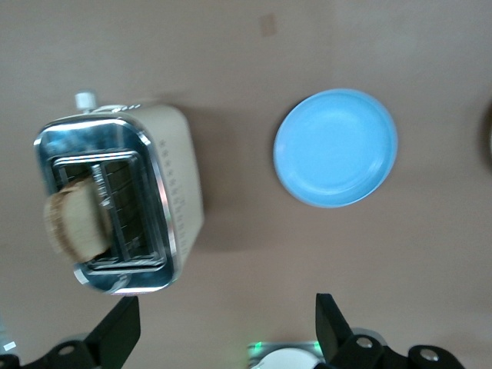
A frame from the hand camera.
> Can you tell me whether the protruding bread slice or the blue plate at [335, 146] is closer to the gripper's fingertips?
The protruding bread slice
> To get to the toaster in this view, which way must the blue plate at [335, 146] slide, left or right?
Left
> Destination is the blue plate at [335, 146]. Moving the toaster there: closer to the camera or farther from the camera?
Farther
